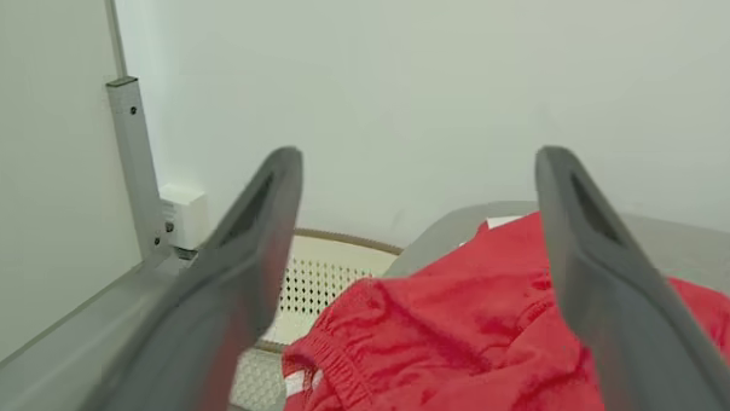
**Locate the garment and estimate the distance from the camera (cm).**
(459, 400), 27.5 cm

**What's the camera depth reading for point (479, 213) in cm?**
54.9 cm

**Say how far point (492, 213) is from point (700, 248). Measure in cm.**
18.0 cm

